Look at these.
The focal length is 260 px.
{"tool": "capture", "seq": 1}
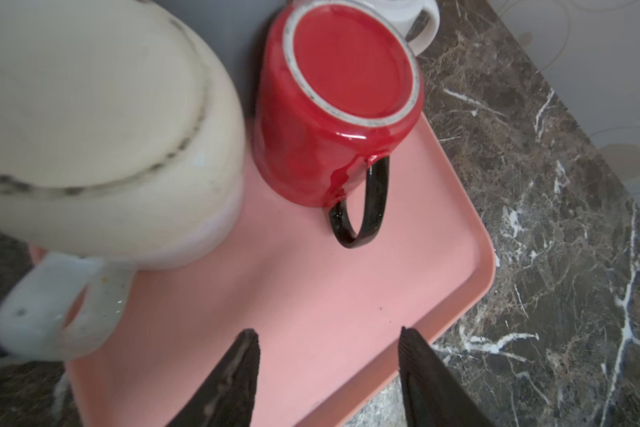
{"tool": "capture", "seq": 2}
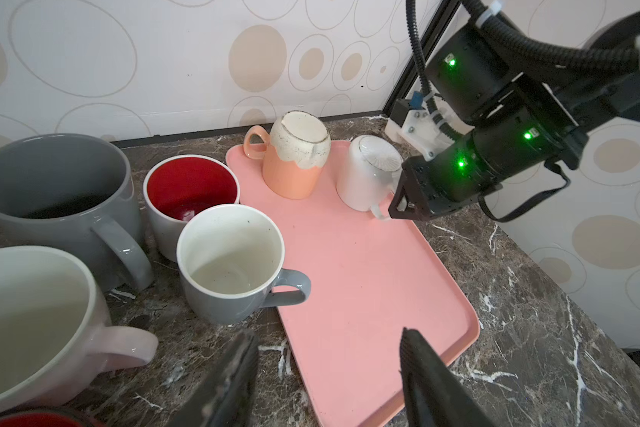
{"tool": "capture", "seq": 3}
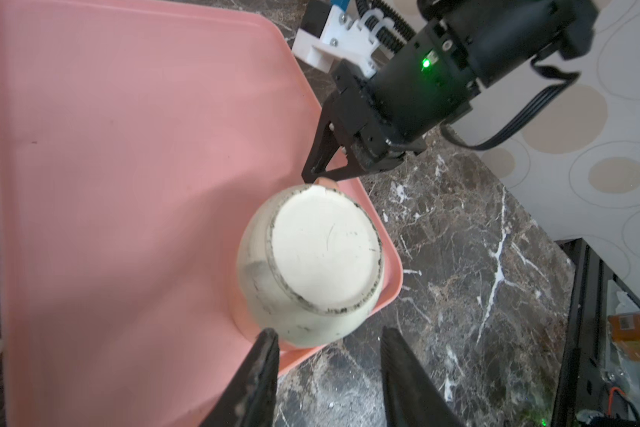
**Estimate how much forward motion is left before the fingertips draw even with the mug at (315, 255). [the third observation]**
36 mm

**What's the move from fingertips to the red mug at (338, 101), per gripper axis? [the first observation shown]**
right: 5 mm, up: 73 mm, forward: 55 mm

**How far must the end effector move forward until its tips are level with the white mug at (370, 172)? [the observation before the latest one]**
290 mm

